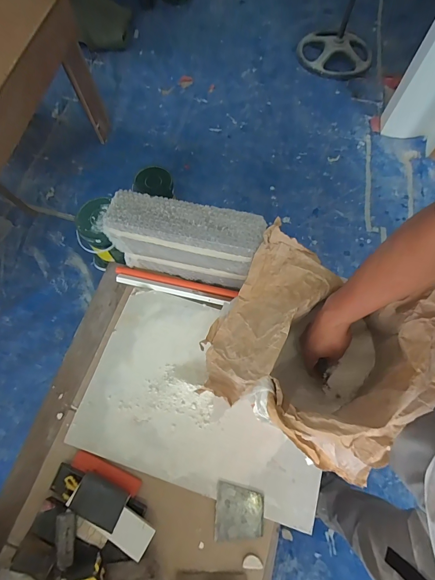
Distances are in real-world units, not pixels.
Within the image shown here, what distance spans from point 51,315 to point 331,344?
49.07 inches

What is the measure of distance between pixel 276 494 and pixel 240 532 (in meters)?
0.105

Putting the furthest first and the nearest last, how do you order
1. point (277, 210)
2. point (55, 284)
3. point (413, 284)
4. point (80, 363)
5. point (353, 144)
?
point (353, 144) > point (277, 210) > point (55, 284) > point (80, 363) > point (413, 284)

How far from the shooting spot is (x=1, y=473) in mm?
1118

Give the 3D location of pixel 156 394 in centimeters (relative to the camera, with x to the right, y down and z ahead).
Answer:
(-14.4, 24.8, 73.6)

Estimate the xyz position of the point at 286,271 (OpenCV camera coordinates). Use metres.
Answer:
(0.133, -0.035, 0.594)

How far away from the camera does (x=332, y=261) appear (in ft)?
4.803

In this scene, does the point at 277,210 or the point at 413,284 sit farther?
the point at 277,210

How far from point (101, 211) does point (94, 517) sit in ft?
2.903

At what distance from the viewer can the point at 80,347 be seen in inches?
31.28

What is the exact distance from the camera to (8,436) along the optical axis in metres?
1.177

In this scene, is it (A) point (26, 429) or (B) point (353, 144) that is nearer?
(A) point (26, 429)

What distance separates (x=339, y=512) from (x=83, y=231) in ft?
3.826

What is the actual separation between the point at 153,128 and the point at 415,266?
6.253ft

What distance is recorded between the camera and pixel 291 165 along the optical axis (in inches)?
69.06

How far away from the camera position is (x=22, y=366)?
1.283 meters

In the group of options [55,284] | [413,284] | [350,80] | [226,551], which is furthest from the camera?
[350,80]

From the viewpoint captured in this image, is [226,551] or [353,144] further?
[353,144]

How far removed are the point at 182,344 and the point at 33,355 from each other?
0.866 m

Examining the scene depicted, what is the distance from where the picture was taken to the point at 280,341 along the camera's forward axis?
1.632 ft

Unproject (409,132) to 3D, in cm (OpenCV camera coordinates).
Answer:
(109.1, -89.4, 176.0)

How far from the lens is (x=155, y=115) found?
195.0 cm

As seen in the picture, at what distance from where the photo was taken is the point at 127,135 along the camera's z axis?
1.844 m
